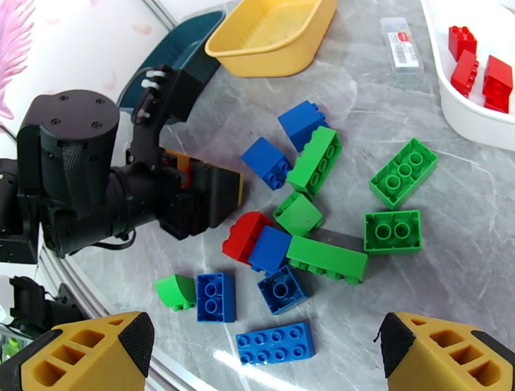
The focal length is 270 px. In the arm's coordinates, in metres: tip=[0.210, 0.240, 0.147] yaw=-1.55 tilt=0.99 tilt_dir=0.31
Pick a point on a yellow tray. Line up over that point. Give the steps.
Yellow tray: pixel (269, 38)
Going straight down, the gripper lands at: (334, 322)
Gap right in the picture ≈ -0.047 m
Gap up in the picture ≈ 0.414 m
Picture right, in the arm's axes = (cos(yaw), sin(yaw)) = (cos(-1.55), sin(-1.55)) = (0.021, -1.000)
Picture up, in the arm's axes = (-sin(yaw), cos(yaw)) = (1.000, 0.021)
Move = gap right × picture right + gap up × picture up = -0.047 × (0.021, -1.000) + 0.414 × (1.000, 0.021) = (0.413, 0.056) m
New position = tip + move = (0.210, 0.240) + (0.413, 0.056) = (0.623, 0.296) m
Length of the move = √(0.413² + 0.056²) = 0.417 m
Lined up already (within 0.02 m)? 0.417 ≥ 0.02, so no
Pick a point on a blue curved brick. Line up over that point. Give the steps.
Blue curved brick: pixel (269, 163)
Going straight down, the gripper lands at: (334, 322)
Gap right in the picture ≈ -0.044 m
Gap up in the picture ≈ 0.147 m
Picture right, in the arm's axes = (cos(yaw), sin(yaw)) = (cos(-1.55), sin(-1.55)) = (0.021, -1.000)
Picture up, in the arm's axes = (-sin(yaw), cos(yaw)) = (1.000, 0.021)
Move = gap right × picture right + gap up × picture up = -0.044 × (0.021, -1.000) + 0.147 × (1.000, 0.021) = (0.146, 0.047) m
New position = tip + move = (0.210, 0.240) + (0.146, 0.047) = (0.356, 0.287) m
Length of the move = √(0.146² + 0.047²) = 0.153 m
Lined up already (within 0.02 m)? 0.153 ≥ 0.02, so no
